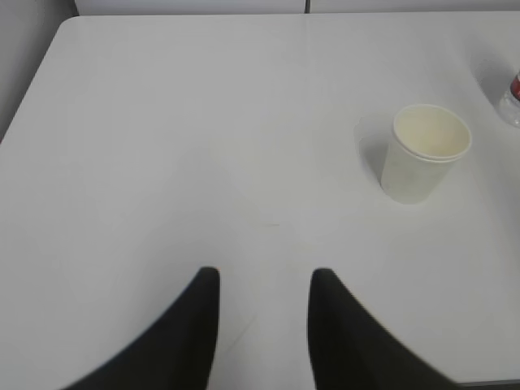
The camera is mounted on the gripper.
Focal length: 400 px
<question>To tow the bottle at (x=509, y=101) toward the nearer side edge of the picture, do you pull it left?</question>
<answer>No.</answer>
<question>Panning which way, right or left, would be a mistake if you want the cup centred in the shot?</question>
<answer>Left.</answer>
